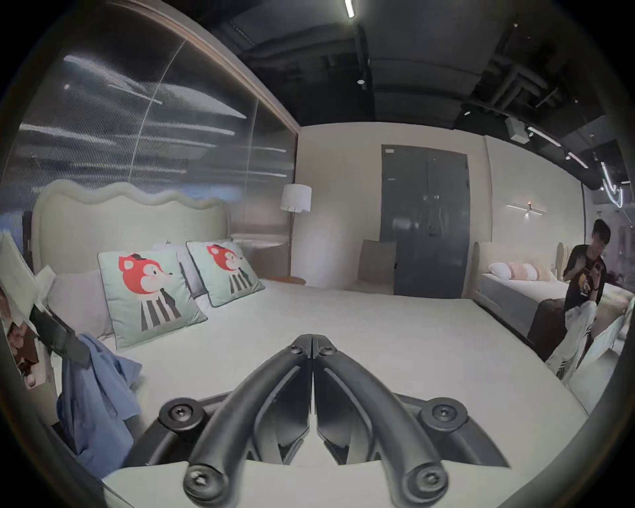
Find which of the spot at pixel (220,204) and the spot at pixel (445,162) lies farther from the camera. -> The spot at pixel (445,162).
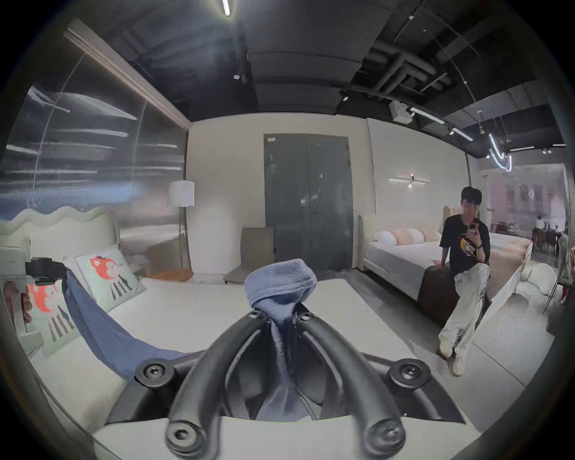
Find which of the spot at pixel (378,337) and the spot at pixel (279,213) lies farther from the camera. -> The spot at pixel (279,213).
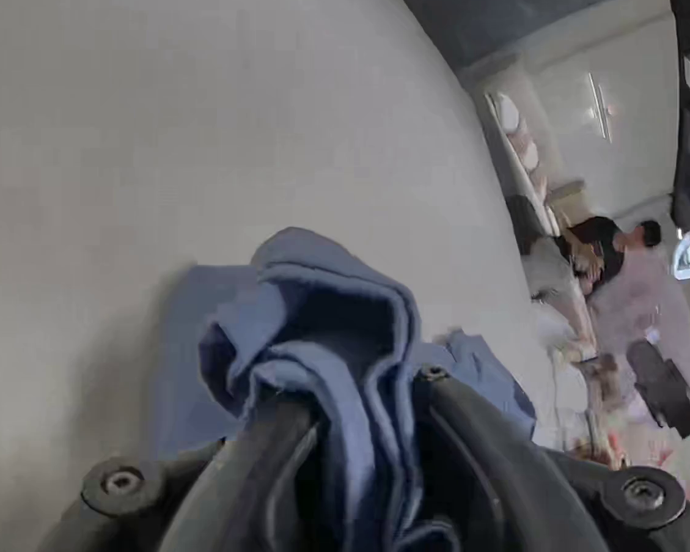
Find which of the spot at pixel (550,244) and the spot at pixel (404,229) lies farther from the camera. -> The spot at pixel (550,244).
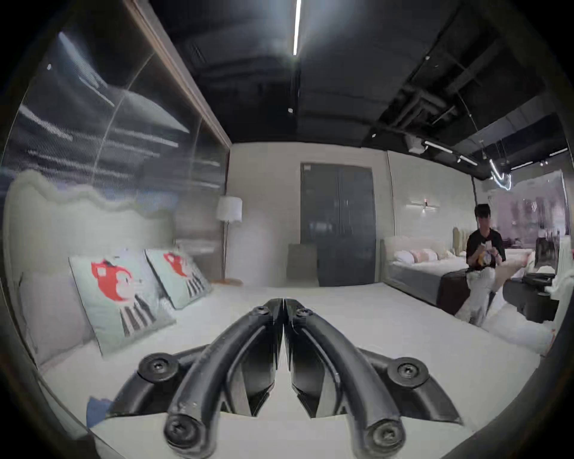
Find which of the spot at pixel (346,302) and the spot at pixel (429,264) lies farther from the camera. -> The spot at pixel (429,264).
